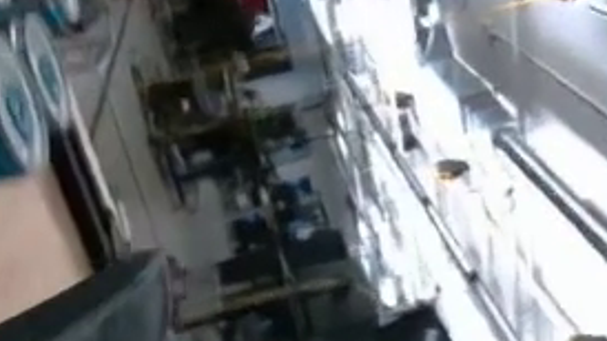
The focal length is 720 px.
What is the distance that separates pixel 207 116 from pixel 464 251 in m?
1.827

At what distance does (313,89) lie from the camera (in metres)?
4.509

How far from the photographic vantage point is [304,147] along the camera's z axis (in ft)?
14.787

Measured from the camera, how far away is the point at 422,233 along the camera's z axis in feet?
14.976

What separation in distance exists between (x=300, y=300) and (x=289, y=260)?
72.1 centimetres

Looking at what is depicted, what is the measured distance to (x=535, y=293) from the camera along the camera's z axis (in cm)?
415.9

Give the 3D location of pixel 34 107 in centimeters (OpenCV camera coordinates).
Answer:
(-10.4, -2.5, 28.6)

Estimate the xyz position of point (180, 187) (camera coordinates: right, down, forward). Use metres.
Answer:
(-0.723, 0.098, 4.354)

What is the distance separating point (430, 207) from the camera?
180.49 inches

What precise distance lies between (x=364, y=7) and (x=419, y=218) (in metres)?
1.361

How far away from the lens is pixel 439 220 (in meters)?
4.586

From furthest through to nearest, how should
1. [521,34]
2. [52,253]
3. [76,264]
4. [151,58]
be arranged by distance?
[151,58] → [521,34] → [76,264] → [52,253]

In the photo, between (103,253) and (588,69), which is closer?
(103,253)

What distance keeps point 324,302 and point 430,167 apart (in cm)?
131.7

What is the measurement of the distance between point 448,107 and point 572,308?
1.438 m

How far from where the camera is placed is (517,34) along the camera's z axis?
4051 mm

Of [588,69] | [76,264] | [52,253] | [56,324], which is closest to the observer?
[56,324]

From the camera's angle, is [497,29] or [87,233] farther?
[497,29]

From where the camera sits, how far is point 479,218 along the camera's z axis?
4547mm

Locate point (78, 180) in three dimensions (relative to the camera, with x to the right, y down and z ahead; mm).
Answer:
(-237, 10, 781)

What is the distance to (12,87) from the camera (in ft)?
0.877

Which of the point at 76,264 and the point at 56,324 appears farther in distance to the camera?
the point at 76,264

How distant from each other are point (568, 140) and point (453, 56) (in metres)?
1.028
